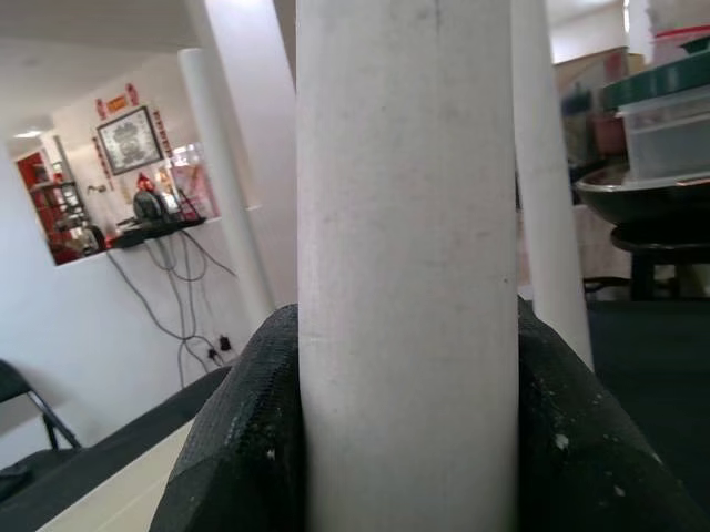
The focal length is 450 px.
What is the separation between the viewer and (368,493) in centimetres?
6.0

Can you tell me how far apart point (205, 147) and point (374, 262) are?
35.7cm

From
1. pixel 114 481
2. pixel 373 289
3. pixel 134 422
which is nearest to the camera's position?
pixel 373 289

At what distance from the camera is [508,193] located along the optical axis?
62 millimetres

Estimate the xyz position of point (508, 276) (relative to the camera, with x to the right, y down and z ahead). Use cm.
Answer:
(2.1, 0.2, 6.3)

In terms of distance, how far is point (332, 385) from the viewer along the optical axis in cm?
6.1

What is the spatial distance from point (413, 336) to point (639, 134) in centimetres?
79.4

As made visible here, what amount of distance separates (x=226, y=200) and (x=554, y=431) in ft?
1.205

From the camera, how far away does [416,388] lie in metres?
0.058

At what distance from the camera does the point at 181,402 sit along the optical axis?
63.9 cm

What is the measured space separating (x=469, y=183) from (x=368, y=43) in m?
0.022

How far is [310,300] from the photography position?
64 millimetres

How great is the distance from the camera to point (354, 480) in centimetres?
6.1

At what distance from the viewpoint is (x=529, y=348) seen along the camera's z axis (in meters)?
0.069

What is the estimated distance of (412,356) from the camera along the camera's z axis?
58 millimetres

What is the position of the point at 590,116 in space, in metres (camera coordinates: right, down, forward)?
(0.494, -0.304, 0.937)

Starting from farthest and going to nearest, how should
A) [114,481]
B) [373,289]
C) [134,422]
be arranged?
[134,422] > [114,481] > [373,289]

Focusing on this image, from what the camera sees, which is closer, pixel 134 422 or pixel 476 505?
pixel 476 505

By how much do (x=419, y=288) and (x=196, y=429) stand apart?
3.5cm

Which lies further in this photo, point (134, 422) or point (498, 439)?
point (134, 422)

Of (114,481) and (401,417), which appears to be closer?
(401,417)

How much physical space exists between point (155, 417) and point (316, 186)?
65.6 cm

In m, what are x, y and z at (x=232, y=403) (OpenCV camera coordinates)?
(-0.017, 0.019, 0.061)
